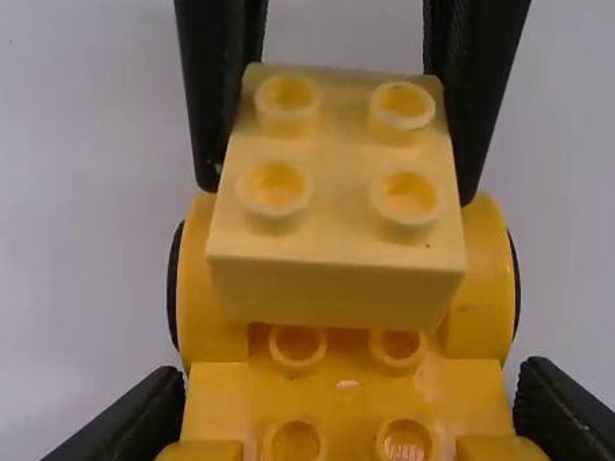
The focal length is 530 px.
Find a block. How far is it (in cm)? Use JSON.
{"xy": [337, 225], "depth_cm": 7.0}
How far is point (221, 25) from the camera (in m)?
0.071
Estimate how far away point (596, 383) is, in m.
0.109
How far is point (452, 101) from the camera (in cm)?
7.9
